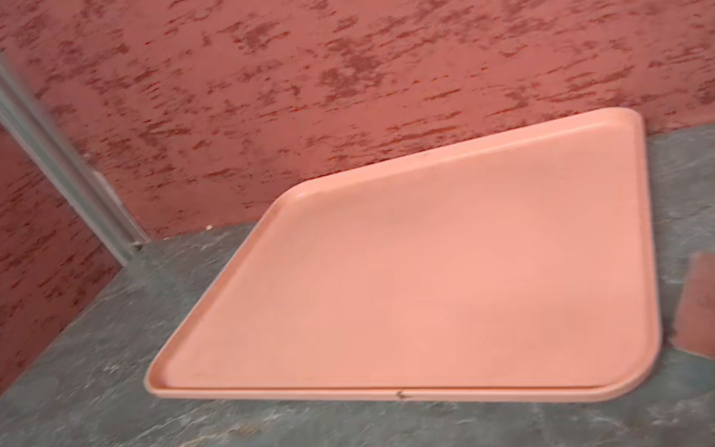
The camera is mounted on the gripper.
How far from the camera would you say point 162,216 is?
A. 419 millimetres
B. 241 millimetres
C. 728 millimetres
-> C. 728 millimetres
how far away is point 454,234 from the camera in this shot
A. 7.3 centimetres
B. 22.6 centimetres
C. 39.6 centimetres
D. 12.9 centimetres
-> C. 39.6 centimetres
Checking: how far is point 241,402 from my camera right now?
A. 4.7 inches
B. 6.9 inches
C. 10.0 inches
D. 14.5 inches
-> D. 14.5 inches
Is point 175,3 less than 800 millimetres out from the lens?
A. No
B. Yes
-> B. Yes
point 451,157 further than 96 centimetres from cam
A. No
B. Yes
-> A. No
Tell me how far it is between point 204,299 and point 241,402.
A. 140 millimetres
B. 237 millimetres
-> A. 140 millimetres
